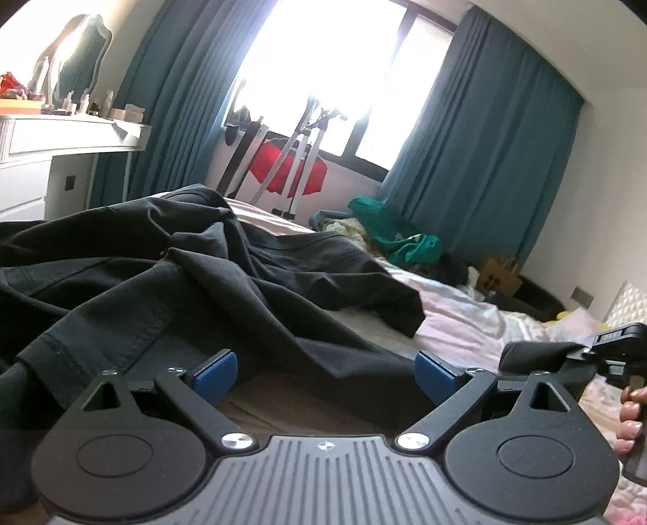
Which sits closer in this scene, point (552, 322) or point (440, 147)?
point (552, 322)

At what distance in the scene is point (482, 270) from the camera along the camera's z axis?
185.4 cm

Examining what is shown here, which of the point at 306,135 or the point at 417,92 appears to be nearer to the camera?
the point at 306,135

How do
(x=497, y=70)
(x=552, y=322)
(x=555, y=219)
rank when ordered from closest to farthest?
(x=552, y=322)
(x=497, y=70)
(x=555, y=219)

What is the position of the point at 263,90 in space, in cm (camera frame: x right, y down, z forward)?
(-43.0, -128.7, 171.3)

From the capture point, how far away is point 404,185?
180.4 cm

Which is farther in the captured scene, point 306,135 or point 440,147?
point 440,147

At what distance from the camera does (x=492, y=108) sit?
1.599m

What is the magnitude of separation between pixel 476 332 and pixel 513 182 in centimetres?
172.0

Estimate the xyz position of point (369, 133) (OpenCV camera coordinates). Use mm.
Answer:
(291, -1010, 1882)

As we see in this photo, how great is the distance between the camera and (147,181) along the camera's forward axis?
1.617m

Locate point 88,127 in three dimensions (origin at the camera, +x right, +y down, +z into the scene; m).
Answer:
(-1.045, -0.676, 0.878)

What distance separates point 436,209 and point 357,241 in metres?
0.658

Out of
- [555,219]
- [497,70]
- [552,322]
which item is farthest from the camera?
[555,219]

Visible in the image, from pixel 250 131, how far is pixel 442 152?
130.0 centimetres

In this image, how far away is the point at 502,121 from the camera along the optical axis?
163.3 centimetres

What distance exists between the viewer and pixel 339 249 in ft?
1.924

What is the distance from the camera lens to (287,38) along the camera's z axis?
5.173 feet

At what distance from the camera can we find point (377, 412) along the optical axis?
24.1 centimetres

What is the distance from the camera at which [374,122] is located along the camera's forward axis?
185.5 cm

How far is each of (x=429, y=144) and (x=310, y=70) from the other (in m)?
0.946

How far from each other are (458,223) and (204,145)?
173.0 cm

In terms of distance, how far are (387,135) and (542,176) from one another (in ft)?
4.151
